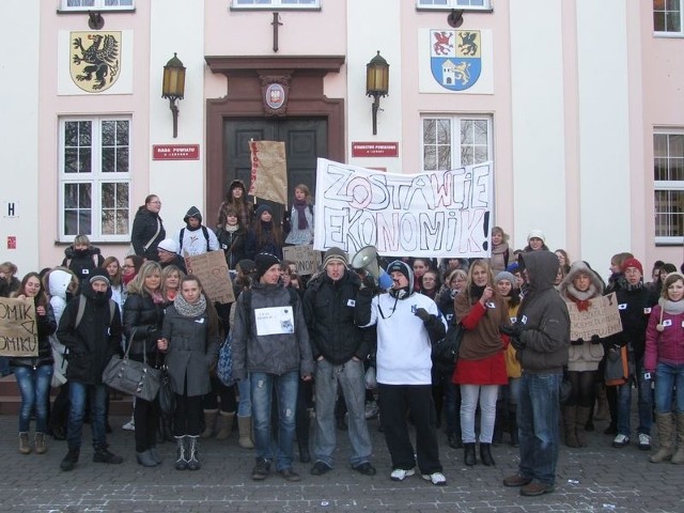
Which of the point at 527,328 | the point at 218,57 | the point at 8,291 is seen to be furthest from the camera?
the point at 218,57

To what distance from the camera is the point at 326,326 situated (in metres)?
7.38

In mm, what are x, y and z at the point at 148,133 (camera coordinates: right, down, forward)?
(-3047, -1939, 12500)

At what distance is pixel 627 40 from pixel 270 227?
6851mm

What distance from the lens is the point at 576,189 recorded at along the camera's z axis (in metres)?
12.8

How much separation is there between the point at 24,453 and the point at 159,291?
7.08 ft

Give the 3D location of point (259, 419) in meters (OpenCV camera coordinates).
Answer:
(-0.75, 1.47, 7.19)

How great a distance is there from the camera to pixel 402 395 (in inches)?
283

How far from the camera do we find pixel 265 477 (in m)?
7.17

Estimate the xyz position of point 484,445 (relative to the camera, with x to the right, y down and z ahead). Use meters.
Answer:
(1.35, 1.79, 7.55)

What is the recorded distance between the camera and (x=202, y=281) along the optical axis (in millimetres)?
8992

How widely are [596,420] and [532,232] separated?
103 inches

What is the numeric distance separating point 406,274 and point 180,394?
242 centimetres

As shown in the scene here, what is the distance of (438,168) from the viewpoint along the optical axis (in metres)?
13.0

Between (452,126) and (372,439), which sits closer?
(372,439)

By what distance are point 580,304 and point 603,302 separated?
0.74 ft

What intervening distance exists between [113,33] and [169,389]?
284 inches

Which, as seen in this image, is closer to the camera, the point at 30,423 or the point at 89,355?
the point at 89,355

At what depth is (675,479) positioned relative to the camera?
718 cm

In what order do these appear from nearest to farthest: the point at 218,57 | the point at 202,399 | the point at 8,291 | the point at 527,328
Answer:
the point at 527,328, the point at 202,399, the point at 8,291, the point at 218,57

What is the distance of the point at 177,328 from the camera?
7555 mm

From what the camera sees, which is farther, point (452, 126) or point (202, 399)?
point (452, 126)

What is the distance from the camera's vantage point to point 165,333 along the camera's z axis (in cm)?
755
